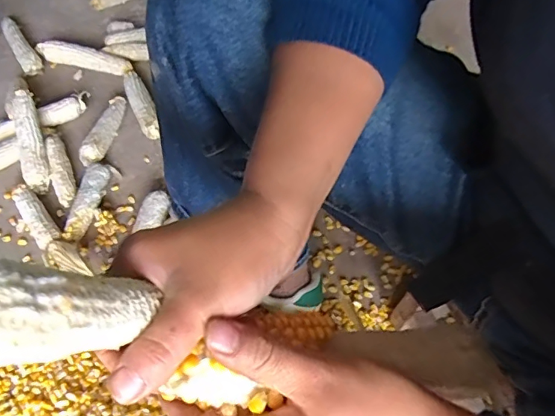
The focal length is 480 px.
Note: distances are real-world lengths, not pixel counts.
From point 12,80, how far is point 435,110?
77.7 centimetres

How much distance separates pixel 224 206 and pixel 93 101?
70.6cm

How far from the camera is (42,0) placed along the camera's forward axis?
1.024 meters

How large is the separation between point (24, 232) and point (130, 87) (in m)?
0.338

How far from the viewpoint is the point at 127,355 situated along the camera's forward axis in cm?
19.6

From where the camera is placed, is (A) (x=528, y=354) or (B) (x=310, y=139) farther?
(A) (x=528, y=354)

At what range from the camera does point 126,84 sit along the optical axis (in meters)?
0.886

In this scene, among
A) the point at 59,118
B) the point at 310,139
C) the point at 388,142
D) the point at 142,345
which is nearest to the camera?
the point at 142,345

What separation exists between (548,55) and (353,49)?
10.8 cm

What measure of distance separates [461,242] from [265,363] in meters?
0.254

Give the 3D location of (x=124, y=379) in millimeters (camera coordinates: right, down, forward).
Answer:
(-66, 73, 194)

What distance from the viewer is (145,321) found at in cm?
20.0

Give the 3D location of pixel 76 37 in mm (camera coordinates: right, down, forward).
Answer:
(-418, -348, 968)

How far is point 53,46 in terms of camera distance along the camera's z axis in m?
0.894

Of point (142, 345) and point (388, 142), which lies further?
point (388, 142)

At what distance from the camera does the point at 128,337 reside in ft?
0.645

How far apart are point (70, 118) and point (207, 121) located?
563 millimetres

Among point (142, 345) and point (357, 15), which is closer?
point (142, 345)

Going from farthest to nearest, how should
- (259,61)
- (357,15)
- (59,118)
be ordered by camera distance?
1. (59,118)
2. (259,61)
3. (357,15)

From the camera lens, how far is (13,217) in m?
0.706

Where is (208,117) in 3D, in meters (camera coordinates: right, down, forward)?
(-0.054, -0.067, 0.362)

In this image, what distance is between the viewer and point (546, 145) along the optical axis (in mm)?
228

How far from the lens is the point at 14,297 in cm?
14.7
